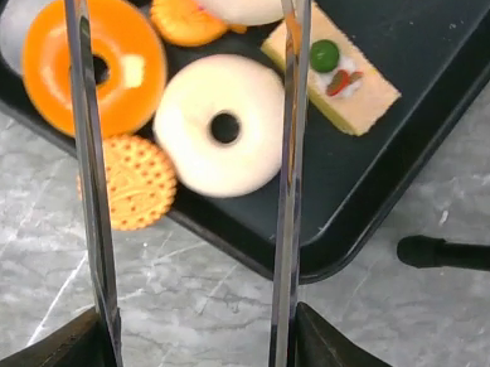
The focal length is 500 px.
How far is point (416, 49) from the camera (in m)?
0.26
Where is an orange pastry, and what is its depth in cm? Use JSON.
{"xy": [126, 43], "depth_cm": 22.9}
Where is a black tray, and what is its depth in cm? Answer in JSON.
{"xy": [436, 17], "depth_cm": 25.8}
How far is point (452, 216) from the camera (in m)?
0.29
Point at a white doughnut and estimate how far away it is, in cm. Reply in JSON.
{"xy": [221, 83], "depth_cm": 23.9}
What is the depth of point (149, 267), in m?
0.29
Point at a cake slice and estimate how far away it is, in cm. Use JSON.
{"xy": [347, 87], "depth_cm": 23.2}
